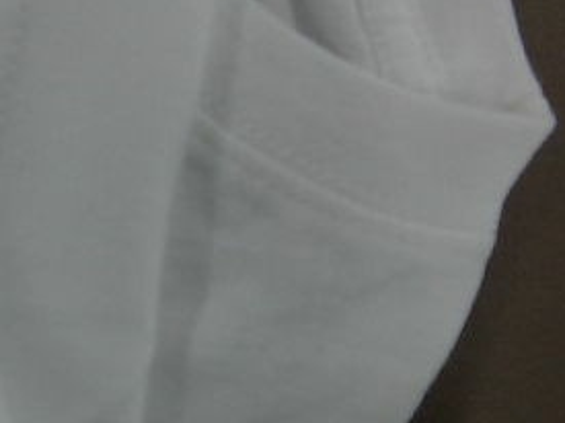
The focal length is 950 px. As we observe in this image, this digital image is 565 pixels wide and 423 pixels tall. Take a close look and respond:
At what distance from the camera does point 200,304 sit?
0.150 m

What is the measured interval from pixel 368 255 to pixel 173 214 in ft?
0.109

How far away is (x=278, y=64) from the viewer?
0.509 ft

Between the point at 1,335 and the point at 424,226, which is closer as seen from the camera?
the point at 1,335

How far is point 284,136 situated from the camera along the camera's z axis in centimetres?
15.5

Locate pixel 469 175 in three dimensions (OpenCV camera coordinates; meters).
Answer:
(0.031, -0.006, 0.165)

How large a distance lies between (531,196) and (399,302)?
1.26 inches

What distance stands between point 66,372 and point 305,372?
0.039 m

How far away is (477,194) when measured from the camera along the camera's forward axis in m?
0.165

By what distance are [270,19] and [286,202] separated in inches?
1.17

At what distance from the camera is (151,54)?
14.9cm

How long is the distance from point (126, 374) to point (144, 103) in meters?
0.043

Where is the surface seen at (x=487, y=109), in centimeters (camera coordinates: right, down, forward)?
(3.4, -1.7, 16.6)

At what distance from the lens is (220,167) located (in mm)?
152

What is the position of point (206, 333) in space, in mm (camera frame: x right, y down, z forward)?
(-12, 19, 150)

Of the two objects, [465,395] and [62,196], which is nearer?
[62,196]

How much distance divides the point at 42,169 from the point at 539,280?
0.290 ft

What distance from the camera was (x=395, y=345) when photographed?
160 mm

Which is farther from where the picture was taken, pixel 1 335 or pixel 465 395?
pixel 465 395

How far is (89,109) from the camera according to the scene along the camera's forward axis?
0.477ft

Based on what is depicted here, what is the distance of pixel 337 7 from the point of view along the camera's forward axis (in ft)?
0.520
